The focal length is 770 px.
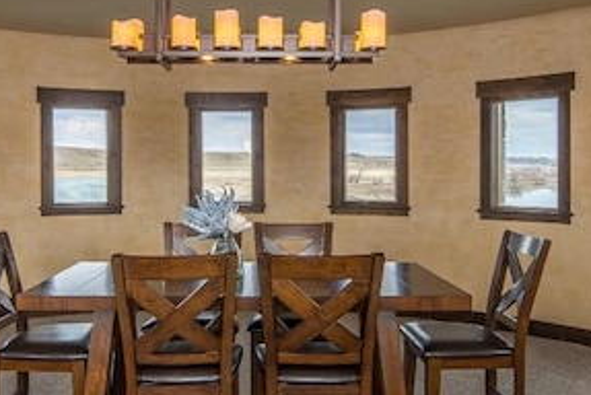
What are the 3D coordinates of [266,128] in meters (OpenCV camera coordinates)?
(-0.29, -0.65, 7.61)

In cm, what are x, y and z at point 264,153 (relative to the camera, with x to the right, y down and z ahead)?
(-31, -42, 761)

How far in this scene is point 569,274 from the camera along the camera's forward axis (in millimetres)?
6338

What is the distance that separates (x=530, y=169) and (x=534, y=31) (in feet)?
3.66

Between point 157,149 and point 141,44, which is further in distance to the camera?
point 157,149

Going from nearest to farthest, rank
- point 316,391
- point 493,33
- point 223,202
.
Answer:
point 316,391 → point 223,202 → point 493,33

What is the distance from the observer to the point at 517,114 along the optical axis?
686 centimetres

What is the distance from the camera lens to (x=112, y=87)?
739 cm

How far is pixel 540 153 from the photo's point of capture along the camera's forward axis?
6720 millimetres

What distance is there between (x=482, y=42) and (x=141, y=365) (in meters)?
5.15

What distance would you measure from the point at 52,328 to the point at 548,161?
4626mm

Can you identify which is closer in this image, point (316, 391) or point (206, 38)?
point (316, 391)

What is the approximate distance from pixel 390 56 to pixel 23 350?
5.12 m

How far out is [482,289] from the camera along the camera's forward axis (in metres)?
6.85

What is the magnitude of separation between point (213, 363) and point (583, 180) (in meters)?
4.48

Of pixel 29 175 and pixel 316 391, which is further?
pixel 29 175

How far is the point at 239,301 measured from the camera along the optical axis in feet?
9.26

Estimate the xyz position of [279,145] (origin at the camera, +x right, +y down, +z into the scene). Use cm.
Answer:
(-17, -49, 760)

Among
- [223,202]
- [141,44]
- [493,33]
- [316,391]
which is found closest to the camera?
[316,391]

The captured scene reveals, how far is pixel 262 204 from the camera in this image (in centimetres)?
759

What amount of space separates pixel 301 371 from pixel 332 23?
1889mm

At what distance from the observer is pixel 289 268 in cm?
253

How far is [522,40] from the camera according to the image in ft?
22.0
